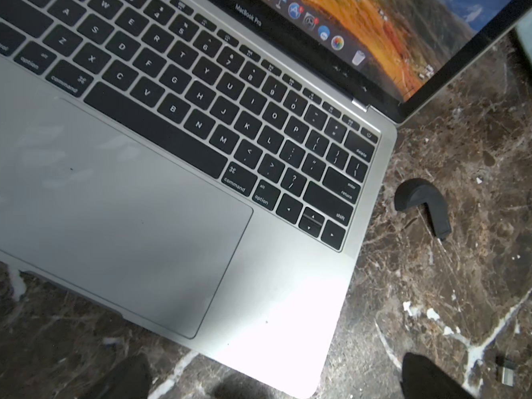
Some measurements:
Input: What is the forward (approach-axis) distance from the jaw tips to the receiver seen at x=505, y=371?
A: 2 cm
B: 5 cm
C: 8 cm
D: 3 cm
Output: C
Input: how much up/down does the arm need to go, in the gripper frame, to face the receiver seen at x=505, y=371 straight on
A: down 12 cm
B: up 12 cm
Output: A
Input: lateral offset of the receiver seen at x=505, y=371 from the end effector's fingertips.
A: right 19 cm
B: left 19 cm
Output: A
